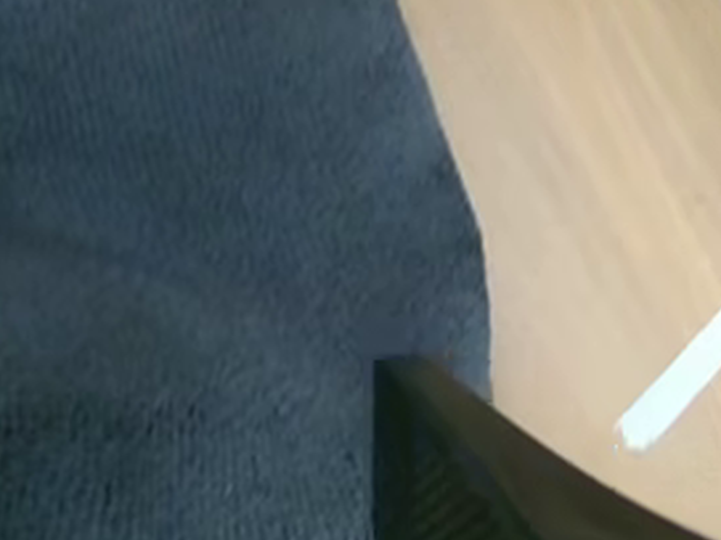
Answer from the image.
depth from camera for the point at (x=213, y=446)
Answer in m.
0.168 m

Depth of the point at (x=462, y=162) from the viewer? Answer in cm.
26.0 cm

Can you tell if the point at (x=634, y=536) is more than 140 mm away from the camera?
no

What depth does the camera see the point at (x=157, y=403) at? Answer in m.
0.164 m

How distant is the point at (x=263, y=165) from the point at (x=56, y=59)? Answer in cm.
4.3 cm

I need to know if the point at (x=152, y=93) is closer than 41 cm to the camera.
yes

